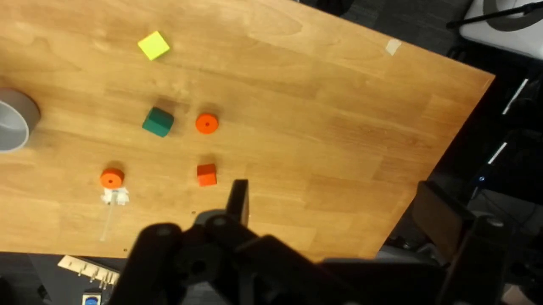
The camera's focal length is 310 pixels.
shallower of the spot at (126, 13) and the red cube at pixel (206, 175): the spot at (126, 13)
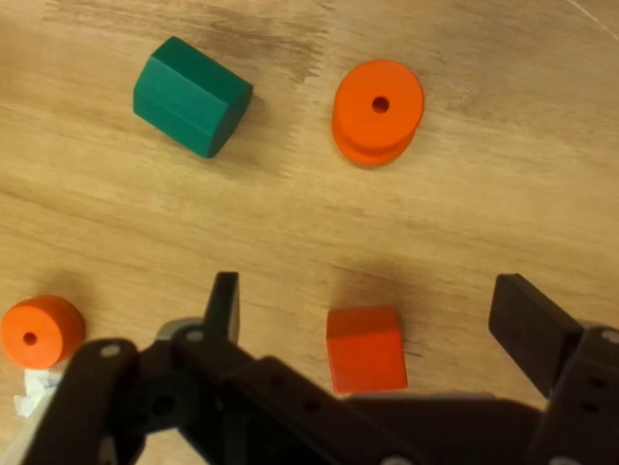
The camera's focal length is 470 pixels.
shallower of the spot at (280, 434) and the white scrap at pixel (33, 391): the spot at (280, 434)
